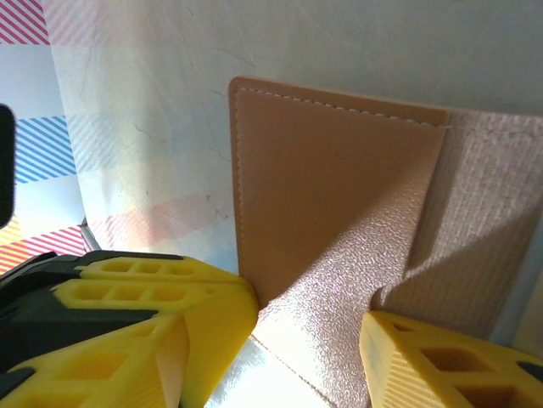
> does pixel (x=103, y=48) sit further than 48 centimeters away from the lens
no
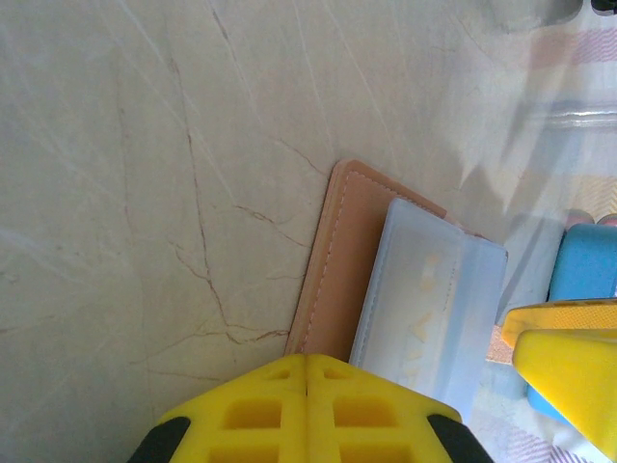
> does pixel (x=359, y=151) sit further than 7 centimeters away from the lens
yes
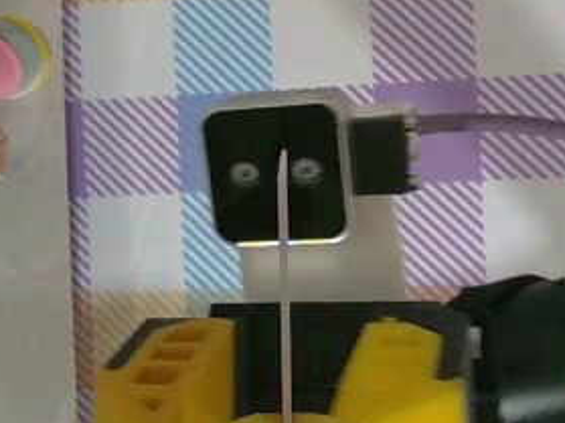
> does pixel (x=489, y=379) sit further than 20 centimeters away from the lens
yes
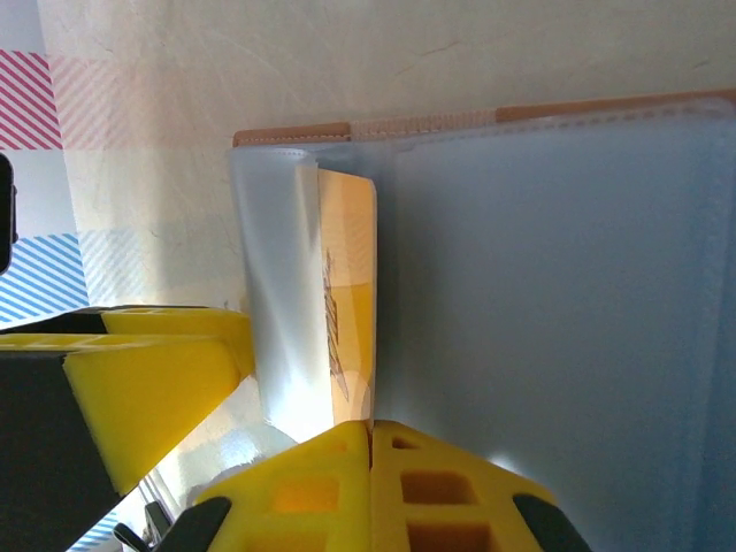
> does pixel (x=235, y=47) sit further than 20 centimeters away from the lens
no
